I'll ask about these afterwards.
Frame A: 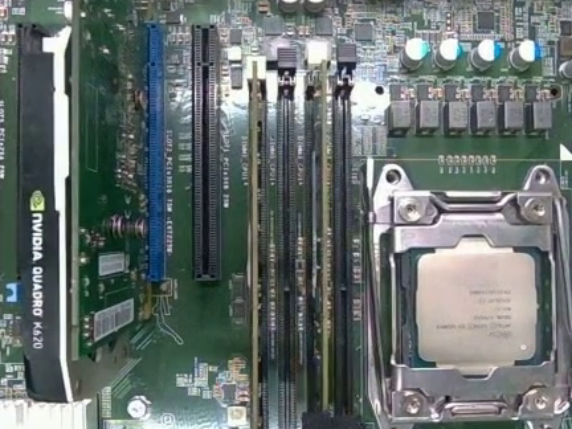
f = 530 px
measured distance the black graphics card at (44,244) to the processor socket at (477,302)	14cm
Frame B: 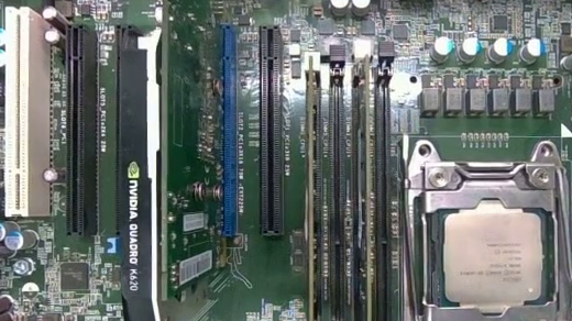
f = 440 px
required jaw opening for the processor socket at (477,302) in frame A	4cm
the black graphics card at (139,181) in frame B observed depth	12cm
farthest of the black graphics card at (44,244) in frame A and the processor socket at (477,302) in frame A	the processor socket
